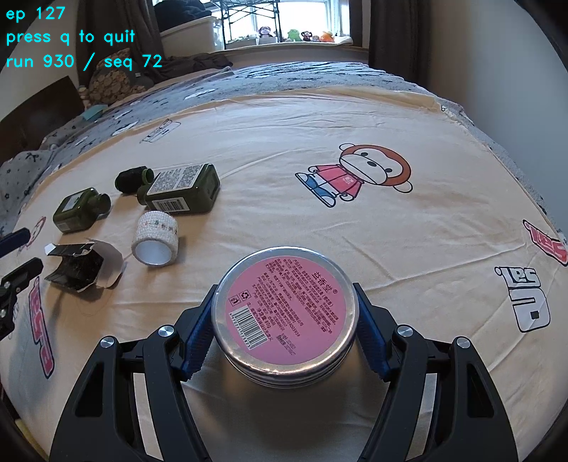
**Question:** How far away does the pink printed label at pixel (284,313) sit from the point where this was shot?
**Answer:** 8.7 centimeters

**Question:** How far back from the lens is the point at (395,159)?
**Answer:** 20.6 centimeters

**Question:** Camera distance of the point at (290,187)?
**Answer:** 18.6 centimeters

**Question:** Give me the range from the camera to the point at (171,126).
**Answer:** 33.4 centimeters

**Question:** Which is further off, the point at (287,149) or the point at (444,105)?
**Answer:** the point at (444,105)

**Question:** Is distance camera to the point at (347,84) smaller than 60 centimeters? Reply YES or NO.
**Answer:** YES

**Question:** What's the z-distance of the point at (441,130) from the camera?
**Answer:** 25.4 centimeters

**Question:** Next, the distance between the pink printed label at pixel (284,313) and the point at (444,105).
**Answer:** 52.3 centimeters

